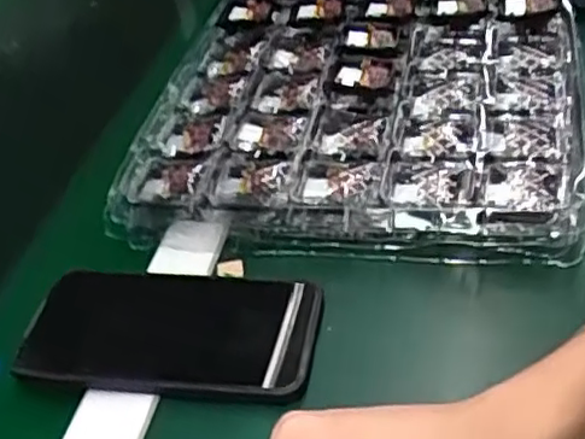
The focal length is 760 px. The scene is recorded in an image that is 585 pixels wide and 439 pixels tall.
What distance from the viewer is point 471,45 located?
1.777 feet

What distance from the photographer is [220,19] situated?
0.62m

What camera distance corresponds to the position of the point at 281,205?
453 mm

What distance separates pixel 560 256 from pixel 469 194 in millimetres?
61

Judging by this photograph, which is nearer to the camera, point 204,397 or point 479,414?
point 479,414

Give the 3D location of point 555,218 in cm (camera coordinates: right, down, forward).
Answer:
(14.5, 0.0, 41.0)

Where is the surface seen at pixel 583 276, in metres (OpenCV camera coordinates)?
(0.165, 0.033, 0.422)

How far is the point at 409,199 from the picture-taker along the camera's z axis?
0.44 m

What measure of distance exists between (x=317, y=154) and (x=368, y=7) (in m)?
0.16

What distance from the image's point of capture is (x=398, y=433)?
0.935 ft

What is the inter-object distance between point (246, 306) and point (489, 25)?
11.01 inches

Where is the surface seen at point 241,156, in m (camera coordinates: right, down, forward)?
(-0.032, -0.041, 0.491)

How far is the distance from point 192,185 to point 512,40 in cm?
24.9

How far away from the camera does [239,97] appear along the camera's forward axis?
21.19 inches

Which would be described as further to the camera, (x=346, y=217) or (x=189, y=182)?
(x=189, y=182)

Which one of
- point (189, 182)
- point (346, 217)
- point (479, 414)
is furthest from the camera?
point (189, 182)

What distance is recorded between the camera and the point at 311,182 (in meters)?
0.46

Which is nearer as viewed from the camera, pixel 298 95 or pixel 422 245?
pixel 422 245

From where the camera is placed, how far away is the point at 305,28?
1.952 feet

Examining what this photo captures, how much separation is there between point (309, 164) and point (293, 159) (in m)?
0.01

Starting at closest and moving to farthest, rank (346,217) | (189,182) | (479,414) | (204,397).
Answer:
(479,414)
(204,397)
(346,217)
(189,182)

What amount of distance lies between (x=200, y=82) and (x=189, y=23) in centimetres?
119.8

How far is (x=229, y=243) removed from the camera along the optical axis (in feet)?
1.53
